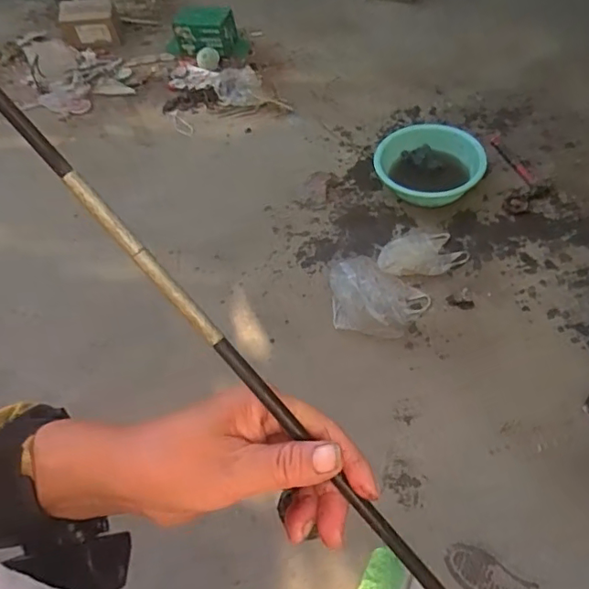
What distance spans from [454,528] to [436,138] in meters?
1.283

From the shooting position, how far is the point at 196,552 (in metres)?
1.253

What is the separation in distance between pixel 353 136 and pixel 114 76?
119.5 cm

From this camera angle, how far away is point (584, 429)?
125.6 cm

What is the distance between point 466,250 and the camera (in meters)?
1.653

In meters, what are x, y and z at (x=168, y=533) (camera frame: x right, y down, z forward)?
(-0.272, 0.532, 1.295)

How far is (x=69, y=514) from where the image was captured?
1.066ft

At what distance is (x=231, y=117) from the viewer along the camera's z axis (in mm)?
2296

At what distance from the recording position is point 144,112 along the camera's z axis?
2499mm

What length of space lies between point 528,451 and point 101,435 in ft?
3.855

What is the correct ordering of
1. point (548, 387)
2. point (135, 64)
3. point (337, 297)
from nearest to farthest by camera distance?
point (548, 387)
point (337, 297)
point (135, 64)

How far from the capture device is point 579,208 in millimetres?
1708

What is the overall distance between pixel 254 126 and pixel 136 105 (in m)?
0.576

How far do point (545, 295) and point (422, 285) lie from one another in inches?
13.96

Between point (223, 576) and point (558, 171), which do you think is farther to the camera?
point (558, 171)

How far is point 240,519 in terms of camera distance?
1.289m

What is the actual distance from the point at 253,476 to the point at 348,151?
1.936 metres

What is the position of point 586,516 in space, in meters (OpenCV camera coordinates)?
(0.626, 0.476, 1.122)

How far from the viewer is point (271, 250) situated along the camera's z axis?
5.974 ft

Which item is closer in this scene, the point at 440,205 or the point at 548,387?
the point at 548,387

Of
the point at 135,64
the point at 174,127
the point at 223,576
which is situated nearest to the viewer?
the point at 223,576

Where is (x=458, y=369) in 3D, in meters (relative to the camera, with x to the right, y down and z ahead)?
(0.433, 0.195, 1.425)
